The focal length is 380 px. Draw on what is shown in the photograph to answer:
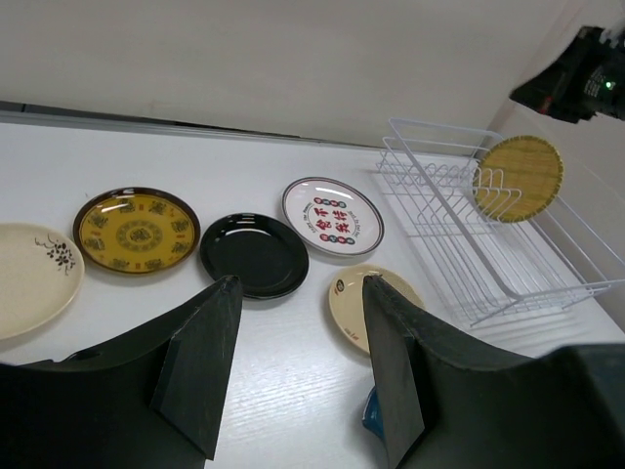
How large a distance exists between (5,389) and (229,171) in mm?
622

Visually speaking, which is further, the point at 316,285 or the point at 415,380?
the point at 316,285

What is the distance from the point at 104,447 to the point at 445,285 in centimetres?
61.8

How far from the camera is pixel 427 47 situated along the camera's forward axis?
0.745 meters

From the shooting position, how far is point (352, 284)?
0.553m

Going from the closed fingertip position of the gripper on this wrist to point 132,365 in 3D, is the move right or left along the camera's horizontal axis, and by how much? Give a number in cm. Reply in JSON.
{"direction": "left", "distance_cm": 2.5}

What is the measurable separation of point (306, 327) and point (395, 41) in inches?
22.09

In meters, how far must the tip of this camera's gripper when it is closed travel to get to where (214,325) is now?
0.047

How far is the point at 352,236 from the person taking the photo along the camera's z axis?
62.2cm

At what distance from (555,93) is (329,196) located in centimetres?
36.0

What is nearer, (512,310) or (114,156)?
(114,156)

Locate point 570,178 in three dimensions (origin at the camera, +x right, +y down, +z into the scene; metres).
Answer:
(0.552, -0.134, 0.817)

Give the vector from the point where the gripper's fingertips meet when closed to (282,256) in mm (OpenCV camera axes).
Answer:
(-41, 7, 397)

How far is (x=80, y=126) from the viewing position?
23.68 inches

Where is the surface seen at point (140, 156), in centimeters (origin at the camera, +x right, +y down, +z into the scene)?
(-27.5, -13.1, 59.4)

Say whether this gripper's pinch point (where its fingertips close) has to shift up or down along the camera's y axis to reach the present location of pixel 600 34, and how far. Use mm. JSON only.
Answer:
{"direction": "up", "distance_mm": 232}

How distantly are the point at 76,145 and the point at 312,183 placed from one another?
1.221ft

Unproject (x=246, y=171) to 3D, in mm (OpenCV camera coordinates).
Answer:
(-118, -118, 654)

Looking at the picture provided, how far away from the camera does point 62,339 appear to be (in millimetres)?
383

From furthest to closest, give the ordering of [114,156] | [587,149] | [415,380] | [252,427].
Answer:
[587,149] > [114,156] > [252,427] > [415,380]

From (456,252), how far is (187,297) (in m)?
0.476

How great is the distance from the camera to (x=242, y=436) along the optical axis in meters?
0.378

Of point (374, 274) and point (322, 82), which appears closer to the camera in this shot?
point (374, 274)

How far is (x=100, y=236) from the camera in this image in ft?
1.541

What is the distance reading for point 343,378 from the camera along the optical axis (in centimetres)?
45.6

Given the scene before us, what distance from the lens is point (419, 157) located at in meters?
0.899

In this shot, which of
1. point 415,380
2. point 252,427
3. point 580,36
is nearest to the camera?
point 415,380
